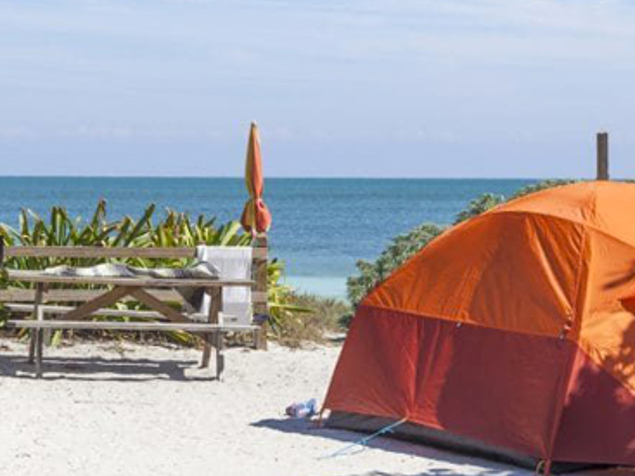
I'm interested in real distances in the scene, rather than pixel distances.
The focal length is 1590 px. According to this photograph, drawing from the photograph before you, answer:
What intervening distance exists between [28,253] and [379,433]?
520 centimetres

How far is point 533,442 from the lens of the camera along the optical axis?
28.9ft

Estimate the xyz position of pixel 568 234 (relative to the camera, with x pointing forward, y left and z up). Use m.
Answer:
(9.25, -1.44, 0.02)

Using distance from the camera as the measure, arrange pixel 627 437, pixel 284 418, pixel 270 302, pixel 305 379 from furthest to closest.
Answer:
pixel 270 302 → pixel 305 379 → pixel 284 418 → pixel 627 437

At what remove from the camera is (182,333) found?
46.8 ft

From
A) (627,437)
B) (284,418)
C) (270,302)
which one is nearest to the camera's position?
(627,437)

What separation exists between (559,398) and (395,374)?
1290 millimetres

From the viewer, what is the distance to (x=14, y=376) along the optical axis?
12.2 m

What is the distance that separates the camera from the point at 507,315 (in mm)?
9189

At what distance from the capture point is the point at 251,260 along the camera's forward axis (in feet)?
45.3

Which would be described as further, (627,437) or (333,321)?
(333,321)

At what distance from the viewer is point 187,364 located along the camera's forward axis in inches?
519

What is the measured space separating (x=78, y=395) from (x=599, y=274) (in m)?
4.20

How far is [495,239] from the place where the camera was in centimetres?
952

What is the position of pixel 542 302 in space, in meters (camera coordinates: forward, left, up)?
(9.07, -1.27, -0.36)

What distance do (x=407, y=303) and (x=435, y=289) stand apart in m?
0.22

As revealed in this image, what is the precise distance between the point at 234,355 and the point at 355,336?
383 cm

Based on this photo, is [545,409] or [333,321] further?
[333,321]

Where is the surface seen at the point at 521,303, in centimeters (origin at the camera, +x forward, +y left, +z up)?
(915, -116, -38)

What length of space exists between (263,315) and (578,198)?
200 inches

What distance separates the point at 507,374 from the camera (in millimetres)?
9079

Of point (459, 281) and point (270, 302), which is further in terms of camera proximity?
point (270, 302)

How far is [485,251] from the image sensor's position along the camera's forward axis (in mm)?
9530
